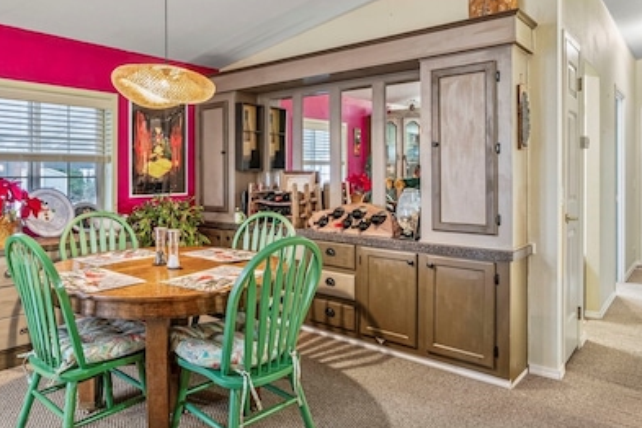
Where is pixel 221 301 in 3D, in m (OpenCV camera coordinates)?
(-0.43, 0.37, 2.14)

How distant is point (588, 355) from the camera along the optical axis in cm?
388

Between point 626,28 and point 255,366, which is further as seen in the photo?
point 626,28

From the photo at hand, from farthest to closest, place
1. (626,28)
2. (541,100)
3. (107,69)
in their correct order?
(626,28), (107,69), (541,100)

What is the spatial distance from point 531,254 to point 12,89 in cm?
375

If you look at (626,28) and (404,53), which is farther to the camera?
(626,28)

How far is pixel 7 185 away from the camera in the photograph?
3.09 m

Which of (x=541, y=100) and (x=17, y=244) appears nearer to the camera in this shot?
(x=17, y=244)

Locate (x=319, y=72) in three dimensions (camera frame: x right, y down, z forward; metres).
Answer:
(-0.03, -1.10, 3.90)

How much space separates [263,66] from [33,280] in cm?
287

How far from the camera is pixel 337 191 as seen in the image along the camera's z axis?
13.9 ft

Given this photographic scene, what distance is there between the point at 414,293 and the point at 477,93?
1318 millimetres

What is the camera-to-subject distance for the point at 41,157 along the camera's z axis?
3666mm

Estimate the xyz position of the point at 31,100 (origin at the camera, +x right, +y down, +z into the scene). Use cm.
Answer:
(-220, -86, 356)

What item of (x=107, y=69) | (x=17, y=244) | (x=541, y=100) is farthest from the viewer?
(x=107, y=69)

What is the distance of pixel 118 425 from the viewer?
2.47 m

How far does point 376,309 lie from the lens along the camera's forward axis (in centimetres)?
364

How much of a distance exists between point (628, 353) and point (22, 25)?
4.94m

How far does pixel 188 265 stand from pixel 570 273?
2673mm

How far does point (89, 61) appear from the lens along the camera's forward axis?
3.93 m

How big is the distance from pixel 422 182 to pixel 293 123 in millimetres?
1513

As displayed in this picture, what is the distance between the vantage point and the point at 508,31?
303 centimetres

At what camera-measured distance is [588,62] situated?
14.0 feet
